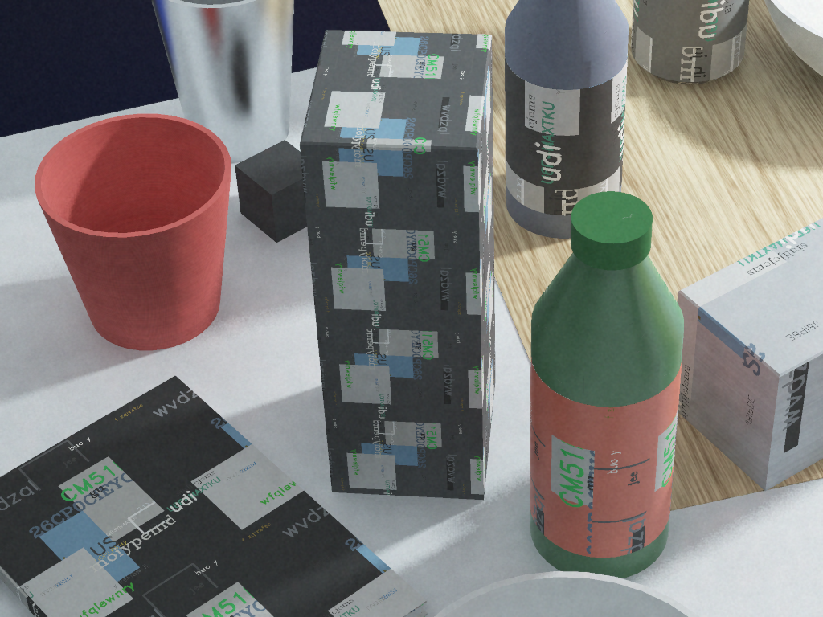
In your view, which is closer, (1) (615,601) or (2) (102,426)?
(1) (615,601)

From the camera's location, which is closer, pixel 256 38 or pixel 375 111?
pixel 375 111

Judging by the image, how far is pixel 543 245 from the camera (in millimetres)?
994

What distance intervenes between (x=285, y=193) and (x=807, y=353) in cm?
28.6

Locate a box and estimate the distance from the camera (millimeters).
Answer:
(403, 259), 781 millimeters

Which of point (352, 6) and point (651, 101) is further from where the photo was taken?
point (352, 6)

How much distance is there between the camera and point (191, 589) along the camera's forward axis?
0.83 meters

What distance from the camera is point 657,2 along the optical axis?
105.4 cm

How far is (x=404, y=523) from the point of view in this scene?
86.4cm

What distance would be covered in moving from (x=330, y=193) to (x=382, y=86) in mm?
47

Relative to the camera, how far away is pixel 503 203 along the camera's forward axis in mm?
1019

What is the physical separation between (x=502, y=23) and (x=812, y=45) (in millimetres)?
189

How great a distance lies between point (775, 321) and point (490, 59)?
0.17 m

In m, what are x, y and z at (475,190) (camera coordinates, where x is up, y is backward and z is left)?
(0.044, -0.754, -0.024)

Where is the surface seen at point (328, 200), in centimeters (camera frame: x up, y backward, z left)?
(4.1, -76.5, 3.2)

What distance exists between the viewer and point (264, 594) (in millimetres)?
826

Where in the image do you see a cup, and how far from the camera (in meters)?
(134,194), 0.969 meters

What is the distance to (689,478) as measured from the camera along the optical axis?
87.6 cm

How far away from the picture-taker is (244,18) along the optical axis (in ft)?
3.22
